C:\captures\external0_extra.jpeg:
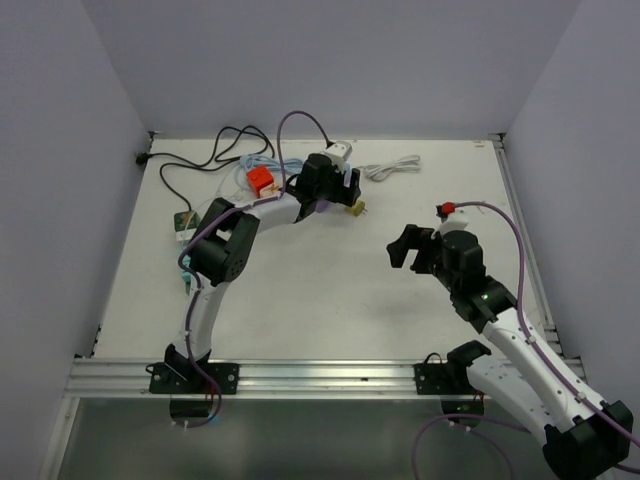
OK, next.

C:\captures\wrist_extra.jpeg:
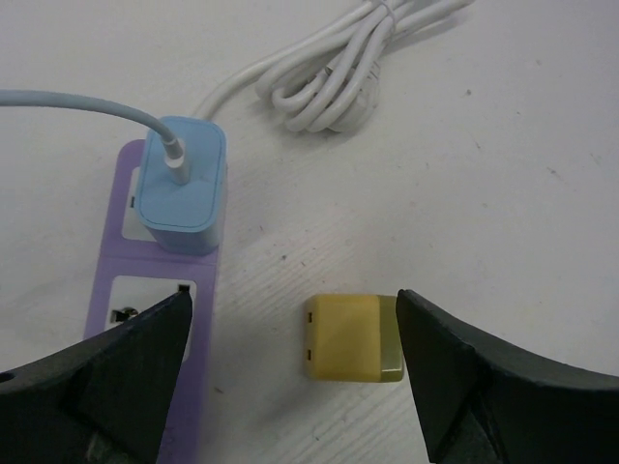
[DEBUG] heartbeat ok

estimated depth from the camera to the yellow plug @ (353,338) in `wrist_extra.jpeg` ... 0.173 m
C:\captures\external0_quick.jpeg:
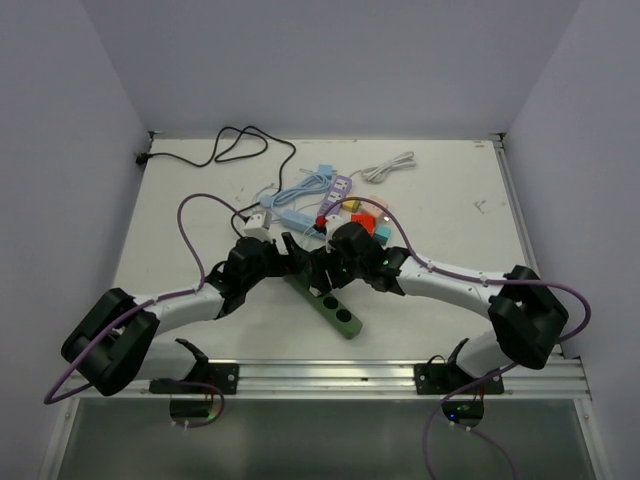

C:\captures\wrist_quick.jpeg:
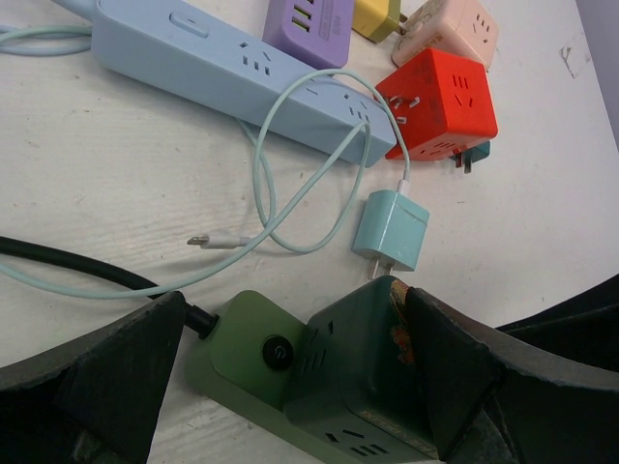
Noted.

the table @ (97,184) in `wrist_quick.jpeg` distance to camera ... 0.180 m
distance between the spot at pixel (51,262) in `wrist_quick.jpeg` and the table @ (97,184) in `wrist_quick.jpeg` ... 0.042 m
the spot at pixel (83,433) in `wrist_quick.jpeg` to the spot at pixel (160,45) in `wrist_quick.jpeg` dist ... 0.156 m
